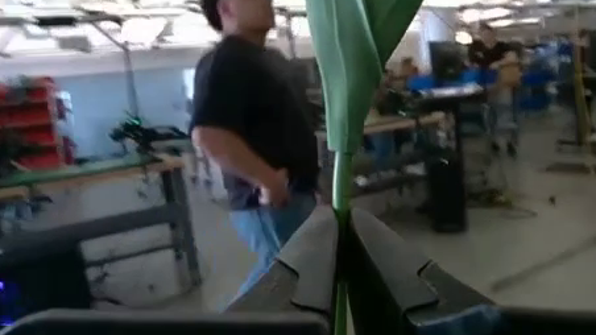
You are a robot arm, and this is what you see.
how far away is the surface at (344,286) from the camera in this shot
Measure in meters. Close to 0.09 meters.
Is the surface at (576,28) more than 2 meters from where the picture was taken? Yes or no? Yes.
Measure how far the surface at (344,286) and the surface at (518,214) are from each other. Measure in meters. Close to 3.90 meters.
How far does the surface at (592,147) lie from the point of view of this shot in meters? It's about 4.73 meters away.
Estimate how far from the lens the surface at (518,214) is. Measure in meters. 3.52 meters.
